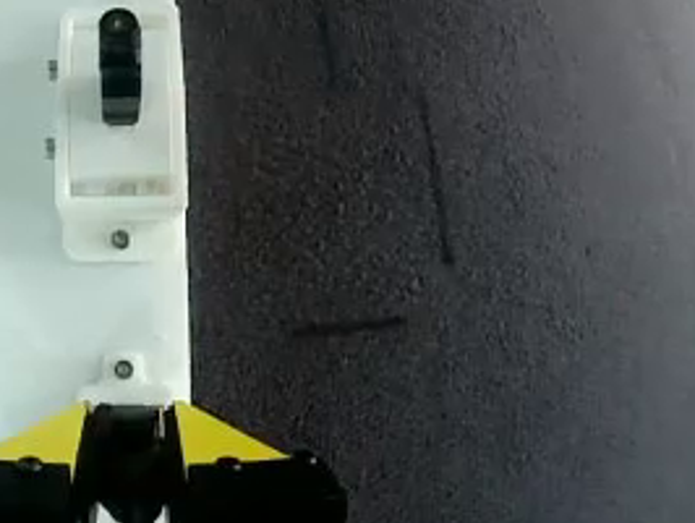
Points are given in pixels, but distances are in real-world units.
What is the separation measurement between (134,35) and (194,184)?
6.0 cm

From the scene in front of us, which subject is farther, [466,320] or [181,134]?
[466,320]

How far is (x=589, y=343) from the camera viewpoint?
202mm

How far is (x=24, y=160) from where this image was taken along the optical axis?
0.118 meters

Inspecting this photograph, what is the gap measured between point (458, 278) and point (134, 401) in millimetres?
105

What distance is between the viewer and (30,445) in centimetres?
7.5

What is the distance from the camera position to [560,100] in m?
0.207

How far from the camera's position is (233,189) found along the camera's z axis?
0.487ft

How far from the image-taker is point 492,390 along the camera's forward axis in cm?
18.0

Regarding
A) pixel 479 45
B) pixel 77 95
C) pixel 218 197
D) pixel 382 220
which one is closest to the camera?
pixel 77 95

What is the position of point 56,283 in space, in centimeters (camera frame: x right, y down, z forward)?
(-6.9, 0.6, 11.9)

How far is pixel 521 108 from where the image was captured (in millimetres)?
196

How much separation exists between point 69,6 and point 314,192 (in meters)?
0.087

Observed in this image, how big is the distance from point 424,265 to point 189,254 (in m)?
0.072

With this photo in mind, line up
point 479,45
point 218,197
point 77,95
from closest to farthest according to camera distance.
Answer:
1. point 77,95
2. point 218,197
3. point 479,45

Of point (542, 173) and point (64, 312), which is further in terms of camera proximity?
point (542, 173)

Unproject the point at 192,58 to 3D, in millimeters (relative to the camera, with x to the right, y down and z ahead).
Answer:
(-42, -58, 147)

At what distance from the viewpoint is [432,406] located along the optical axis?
0.170m

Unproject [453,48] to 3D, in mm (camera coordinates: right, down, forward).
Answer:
(42, -73, 186)

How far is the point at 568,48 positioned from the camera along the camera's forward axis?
0.214 meters

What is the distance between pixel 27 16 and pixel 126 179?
61 mm

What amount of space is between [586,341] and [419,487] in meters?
0.086

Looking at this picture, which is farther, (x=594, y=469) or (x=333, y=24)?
(x=594, y=469)
